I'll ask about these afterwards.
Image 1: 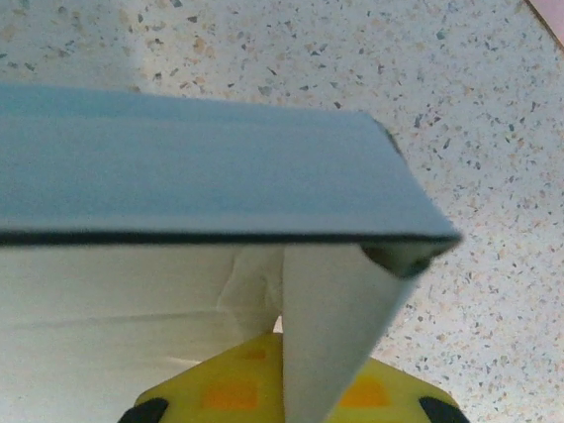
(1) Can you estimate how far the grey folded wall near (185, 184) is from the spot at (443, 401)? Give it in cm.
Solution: 5.3 cm
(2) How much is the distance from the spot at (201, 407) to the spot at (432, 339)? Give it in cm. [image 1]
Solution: 12.4 cm
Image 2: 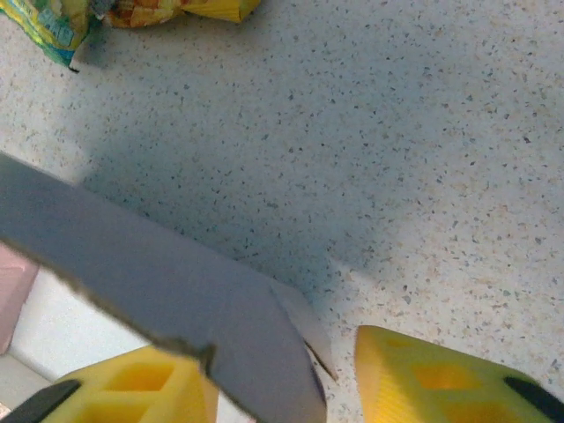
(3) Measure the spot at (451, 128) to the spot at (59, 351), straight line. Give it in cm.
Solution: 31.0 cm
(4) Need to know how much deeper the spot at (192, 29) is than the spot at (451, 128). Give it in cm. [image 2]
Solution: 4.1 cm
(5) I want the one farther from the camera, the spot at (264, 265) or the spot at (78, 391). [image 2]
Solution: The spot at (264, 265)
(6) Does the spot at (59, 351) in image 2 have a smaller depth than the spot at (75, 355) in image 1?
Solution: Nope
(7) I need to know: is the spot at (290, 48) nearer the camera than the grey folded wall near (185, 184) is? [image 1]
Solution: Nope
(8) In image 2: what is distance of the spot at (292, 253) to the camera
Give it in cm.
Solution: 22.3 cm
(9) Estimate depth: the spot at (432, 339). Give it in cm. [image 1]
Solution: 15.7 cm
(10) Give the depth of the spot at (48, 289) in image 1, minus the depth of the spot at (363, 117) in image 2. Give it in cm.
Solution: -11.0 cm
